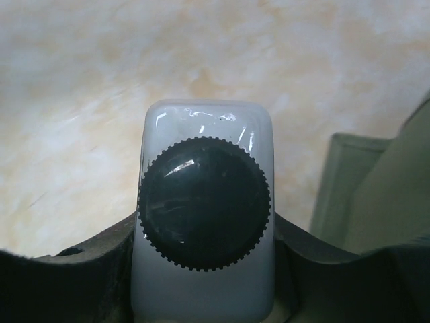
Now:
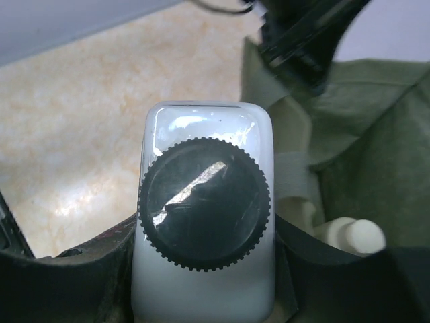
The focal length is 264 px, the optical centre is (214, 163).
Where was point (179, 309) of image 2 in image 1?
moved
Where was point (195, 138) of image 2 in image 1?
moved
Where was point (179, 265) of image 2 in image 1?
moved
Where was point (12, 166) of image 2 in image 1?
out of view
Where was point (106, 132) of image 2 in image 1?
[127, 28]
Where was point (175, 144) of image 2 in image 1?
moved
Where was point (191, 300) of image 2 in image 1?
moved
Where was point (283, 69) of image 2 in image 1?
moved
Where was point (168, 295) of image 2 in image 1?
moved
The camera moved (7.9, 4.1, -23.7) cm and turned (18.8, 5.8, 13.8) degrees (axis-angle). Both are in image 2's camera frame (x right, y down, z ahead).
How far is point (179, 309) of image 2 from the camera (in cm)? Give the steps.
Match in image 1: it moved, so can't triangulate
Depth ≈ 7.6 cm
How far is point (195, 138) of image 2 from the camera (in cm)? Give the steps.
Match in image 1: it moved, so can't triangulate
Depth ≈ 8.2 cm
